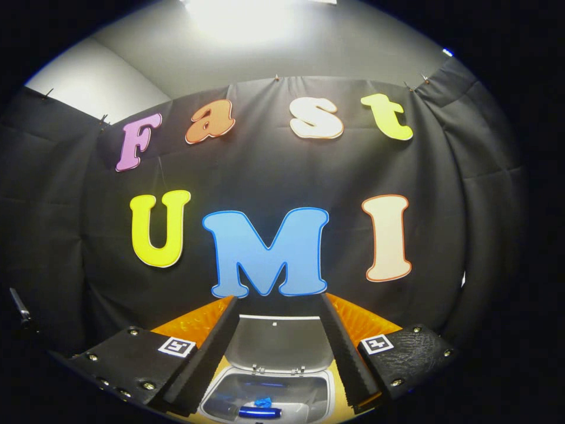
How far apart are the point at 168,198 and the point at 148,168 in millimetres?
185

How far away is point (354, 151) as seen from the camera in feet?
1.800

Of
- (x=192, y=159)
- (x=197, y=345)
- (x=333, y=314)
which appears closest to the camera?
(x=197, y=345)

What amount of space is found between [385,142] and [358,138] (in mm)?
109

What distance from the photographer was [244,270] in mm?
480

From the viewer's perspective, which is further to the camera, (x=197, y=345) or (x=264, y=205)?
(x=264, y=205)

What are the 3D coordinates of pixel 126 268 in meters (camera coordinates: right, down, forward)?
(-0.601, 0.240, 0.505)

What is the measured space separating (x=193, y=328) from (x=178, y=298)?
21.98 inches

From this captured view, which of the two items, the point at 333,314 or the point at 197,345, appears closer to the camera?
the point at 197,345

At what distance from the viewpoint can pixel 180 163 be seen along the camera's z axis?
1.836 feet

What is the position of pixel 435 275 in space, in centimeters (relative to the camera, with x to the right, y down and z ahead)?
(55.3, 25.3, 47.5)

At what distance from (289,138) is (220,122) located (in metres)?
0.264

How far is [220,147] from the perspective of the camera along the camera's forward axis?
566 mm

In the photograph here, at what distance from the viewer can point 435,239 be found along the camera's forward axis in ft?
1.633

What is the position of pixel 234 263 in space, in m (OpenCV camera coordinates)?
(-0.130, 0.158, 0.483)

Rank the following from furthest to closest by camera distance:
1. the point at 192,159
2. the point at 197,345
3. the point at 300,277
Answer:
1. the point at 192,159
2. the point at 300,277
3. the point at 197,345

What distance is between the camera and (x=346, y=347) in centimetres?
6.7

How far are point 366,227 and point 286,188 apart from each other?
26.7 centimetres

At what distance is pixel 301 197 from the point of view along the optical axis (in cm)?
52.1

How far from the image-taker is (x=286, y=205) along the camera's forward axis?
1.691ft

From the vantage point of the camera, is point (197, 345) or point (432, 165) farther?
point (432, 165)

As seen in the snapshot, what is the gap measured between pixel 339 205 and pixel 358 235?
112 mm

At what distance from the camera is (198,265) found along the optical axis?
50.1 centimetres
